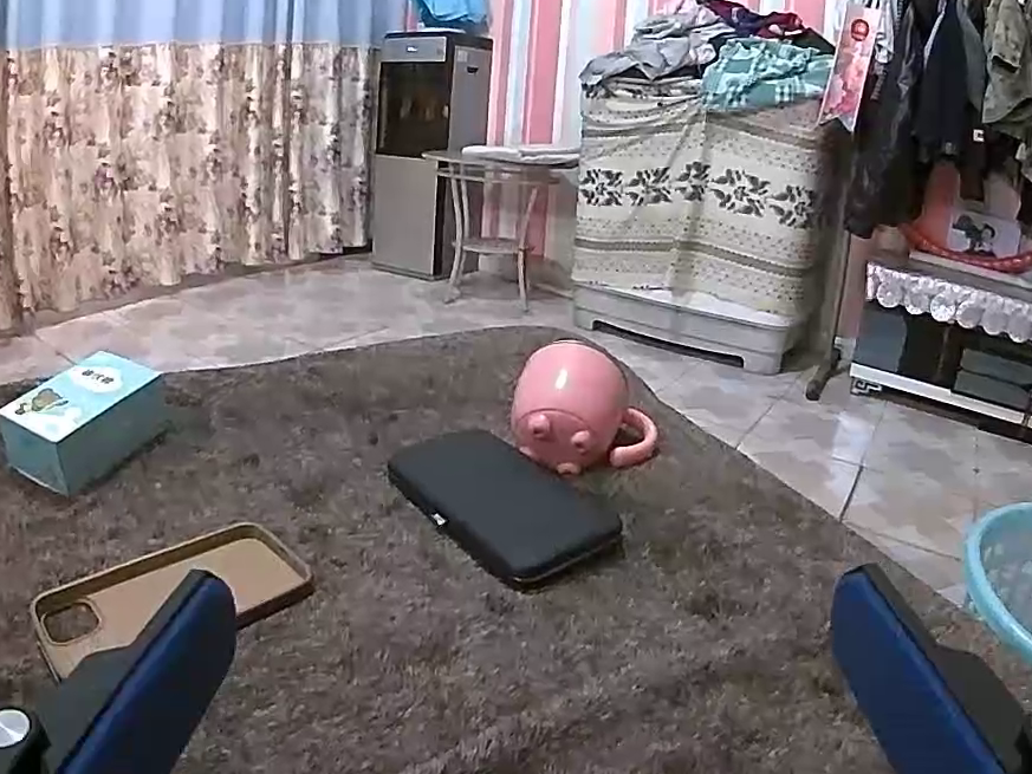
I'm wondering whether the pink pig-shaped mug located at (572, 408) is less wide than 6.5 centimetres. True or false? false
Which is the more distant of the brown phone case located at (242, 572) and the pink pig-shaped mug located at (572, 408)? Probably the pink pig-shaped mug.
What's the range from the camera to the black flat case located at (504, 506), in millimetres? The camera is 426 millimetres from the black flat case located at (504, 506).
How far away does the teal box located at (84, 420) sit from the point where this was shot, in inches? Roughly 16.0 inches.
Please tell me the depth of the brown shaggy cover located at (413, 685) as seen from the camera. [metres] Somewhere near 0.304 metres.
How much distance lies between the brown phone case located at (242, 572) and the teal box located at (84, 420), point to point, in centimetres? Around 15.7 centimetres.
